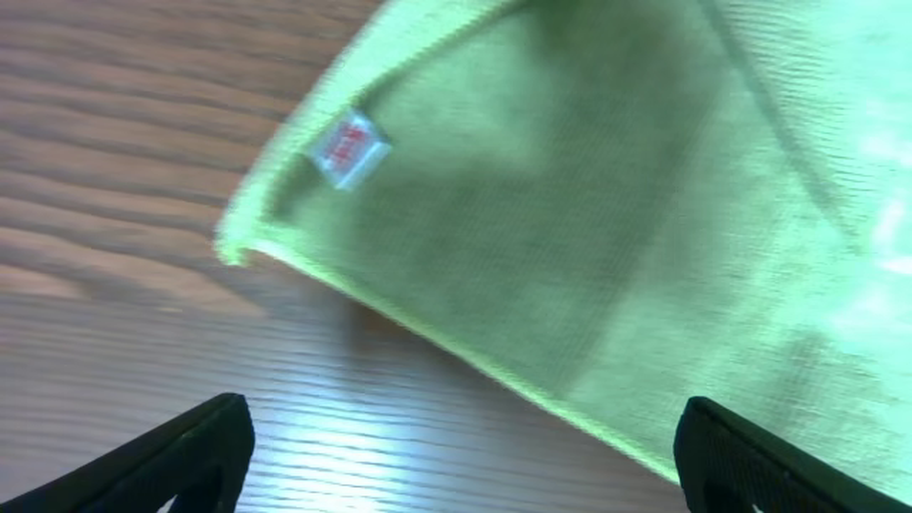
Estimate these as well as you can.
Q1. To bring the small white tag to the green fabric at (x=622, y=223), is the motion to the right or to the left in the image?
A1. right

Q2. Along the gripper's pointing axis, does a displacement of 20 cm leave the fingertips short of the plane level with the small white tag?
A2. No.

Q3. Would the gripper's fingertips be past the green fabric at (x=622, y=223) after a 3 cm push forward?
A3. No.

